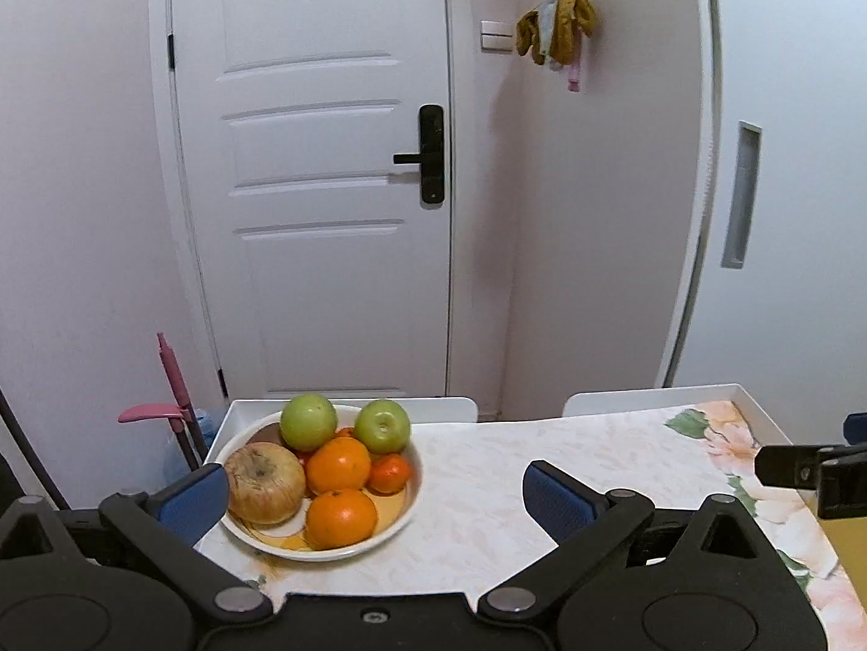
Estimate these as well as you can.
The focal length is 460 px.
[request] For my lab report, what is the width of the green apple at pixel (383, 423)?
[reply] 5.2 centimetres.
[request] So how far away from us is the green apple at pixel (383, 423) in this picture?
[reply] 41.7 centimetres.
